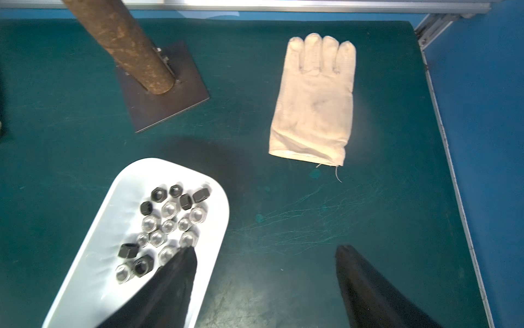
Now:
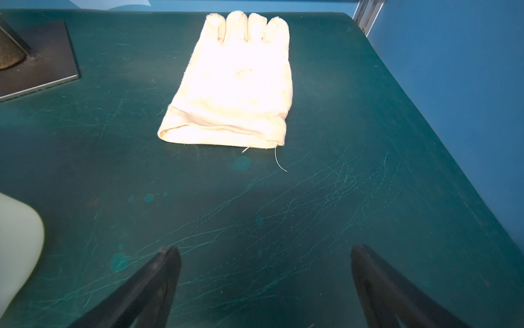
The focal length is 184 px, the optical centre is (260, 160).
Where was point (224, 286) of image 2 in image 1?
[307, 236]
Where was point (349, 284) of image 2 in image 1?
[366, 245]
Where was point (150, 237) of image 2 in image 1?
[272, 209]
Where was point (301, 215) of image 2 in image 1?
[346, 208]
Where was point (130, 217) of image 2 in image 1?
[261, 198]
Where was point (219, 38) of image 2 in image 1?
[300, 67]
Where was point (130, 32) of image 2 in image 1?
[232, 52]
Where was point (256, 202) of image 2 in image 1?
[322, 198]
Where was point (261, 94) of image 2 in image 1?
[330, 123]
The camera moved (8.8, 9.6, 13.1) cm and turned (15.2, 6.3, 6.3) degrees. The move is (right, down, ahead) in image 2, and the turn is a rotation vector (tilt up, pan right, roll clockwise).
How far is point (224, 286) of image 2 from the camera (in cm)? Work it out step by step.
In image 1: (307, 236)
Lens distortion: small, but non-square pixels can throw off triangulation
Depth by eye: about 13.5 cm
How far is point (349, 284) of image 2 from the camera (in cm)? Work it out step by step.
In image 1: (366, 245)
Lens distortion: small, but non-square pixels can throw off triangulation
Depth by eye: about 14.3 cm
